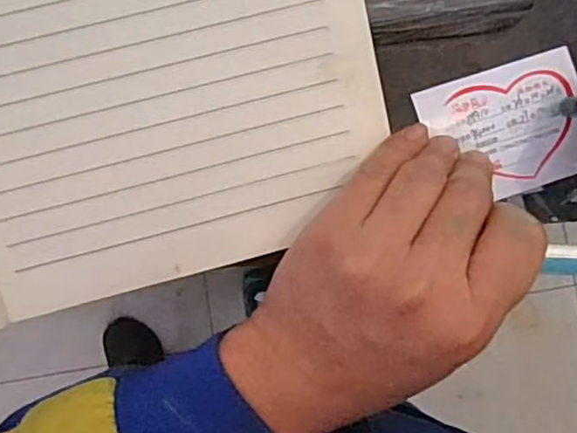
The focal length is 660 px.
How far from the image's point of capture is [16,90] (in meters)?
0.259

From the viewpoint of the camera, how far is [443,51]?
29.8 centimetres

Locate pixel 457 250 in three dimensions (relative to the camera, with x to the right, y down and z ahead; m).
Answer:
(0.061, 0.012, 0.238)

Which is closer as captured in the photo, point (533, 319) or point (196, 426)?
point (196, 426)

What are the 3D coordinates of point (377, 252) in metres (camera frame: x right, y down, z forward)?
(0.032, 0.013, 0.235)

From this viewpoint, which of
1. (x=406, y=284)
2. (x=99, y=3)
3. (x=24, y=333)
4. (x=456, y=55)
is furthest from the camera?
(x=24, y=333)

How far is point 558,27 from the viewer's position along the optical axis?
0.301 m

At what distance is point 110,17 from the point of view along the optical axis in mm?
258

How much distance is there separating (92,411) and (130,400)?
0.049 feet

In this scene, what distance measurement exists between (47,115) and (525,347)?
1472 millimetres

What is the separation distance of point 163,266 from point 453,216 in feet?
0.406

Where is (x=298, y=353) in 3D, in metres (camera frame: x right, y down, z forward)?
(0.004, 0.053, 0.256)

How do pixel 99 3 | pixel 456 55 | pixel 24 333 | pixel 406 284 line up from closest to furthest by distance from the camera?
pixel 406 284 → pixel 99 3 → pixel 456 55 → pixel 24 333

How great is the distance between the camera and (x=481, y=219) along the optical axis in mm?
245

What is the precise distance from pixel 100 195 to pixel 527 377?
146.1cm

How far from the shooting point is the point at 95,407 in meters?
0.265

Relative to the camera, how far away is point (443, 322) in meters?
0.231

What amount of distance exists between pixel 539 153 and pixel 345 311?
129mm

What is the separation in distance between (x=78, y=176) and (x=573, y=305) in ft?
4.826

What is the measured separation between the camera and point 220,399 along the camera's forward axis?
10.96 inches

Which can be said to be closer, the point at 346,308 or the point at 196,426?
the point at 346,308

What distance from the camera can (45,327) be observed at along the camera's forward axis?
1.411 meters

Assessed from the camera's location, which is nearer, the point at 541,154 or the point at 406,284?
the point at 406,284
